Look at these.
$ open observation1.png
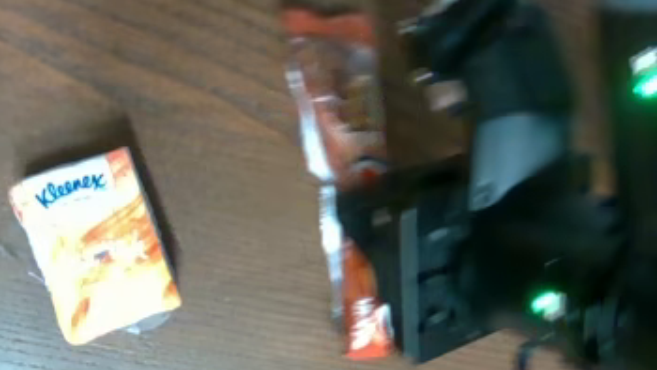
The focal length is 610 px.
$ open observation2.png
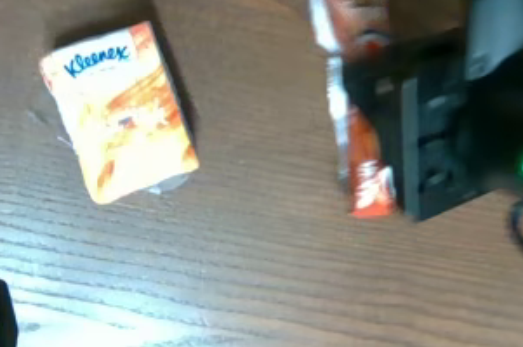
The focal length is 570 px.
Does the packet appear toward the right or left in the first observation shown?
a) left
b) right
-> a
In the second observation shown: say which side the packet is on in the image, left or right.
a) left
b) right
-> a
